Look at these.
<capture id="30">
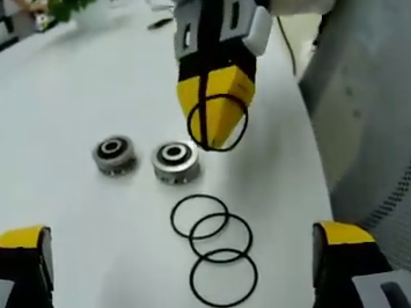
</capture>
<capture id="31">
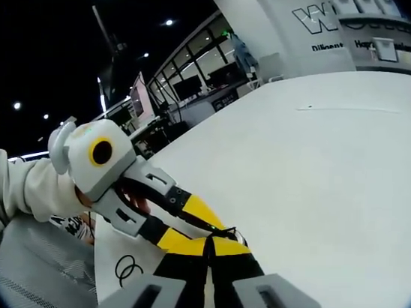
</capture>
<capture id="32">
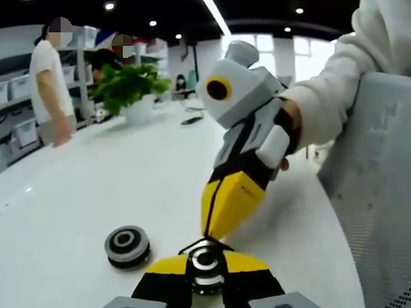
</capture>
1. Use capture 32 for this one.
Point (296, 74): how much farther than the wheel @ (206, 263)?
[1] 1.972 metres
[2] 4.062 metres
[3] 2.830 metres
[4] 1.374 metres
2
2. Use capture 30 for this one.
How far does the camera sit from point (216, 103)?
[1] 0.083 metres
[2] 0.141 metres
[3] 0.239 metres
2
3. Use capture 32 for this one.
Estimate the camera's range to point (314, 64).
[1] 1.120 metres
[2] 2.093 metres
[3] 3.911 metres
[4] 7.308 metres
3
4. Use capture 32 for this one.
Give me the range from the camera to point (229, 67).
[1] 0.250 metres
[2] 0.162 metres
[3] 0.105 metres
2
